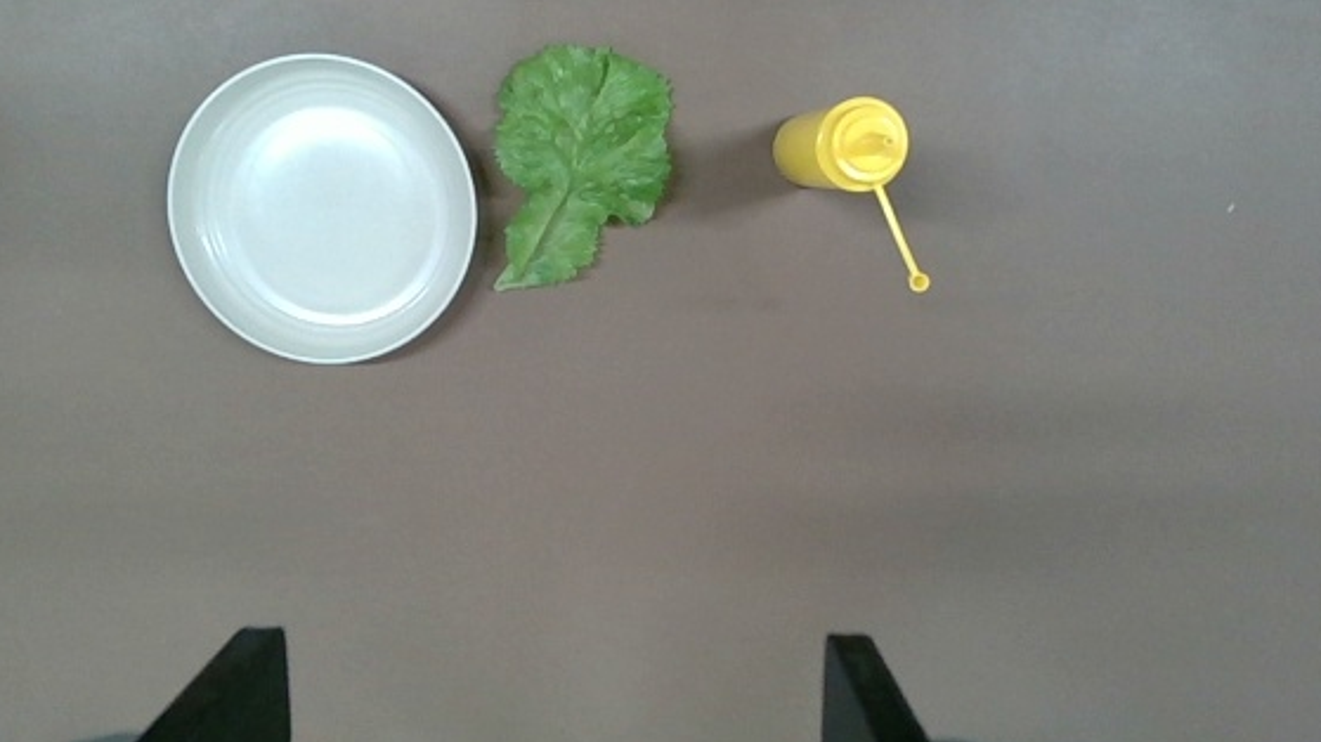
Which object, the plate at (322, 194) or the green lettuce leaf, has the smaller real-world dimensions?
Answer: The green lettuce leaf.
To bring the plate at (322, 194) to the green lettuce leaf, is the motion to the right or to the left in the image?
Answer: Right.
